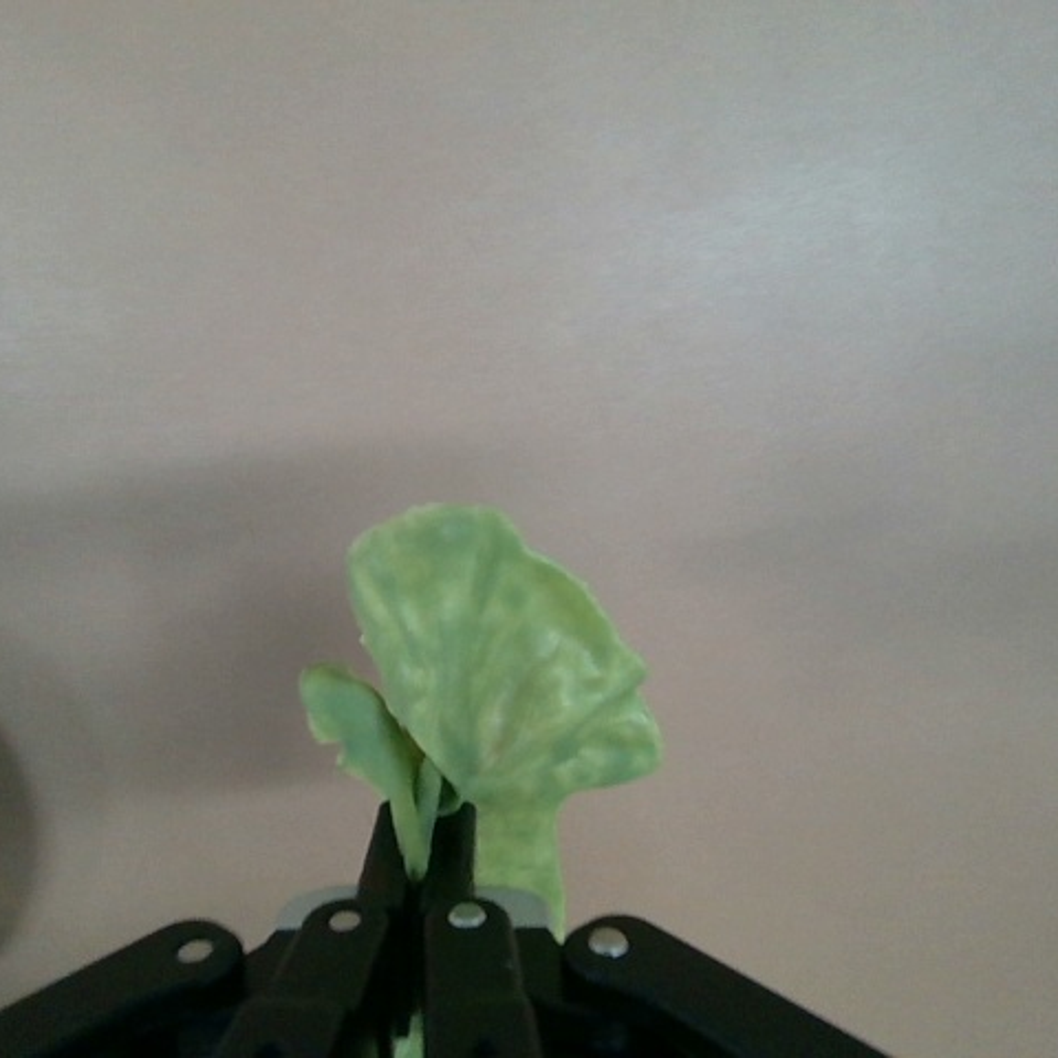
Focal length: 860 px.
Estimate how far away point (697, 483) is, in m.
0.349
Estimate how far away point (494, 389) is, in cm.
34.4
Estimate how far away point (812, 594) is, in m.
0.358
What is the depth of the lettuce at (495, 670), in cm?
14.9
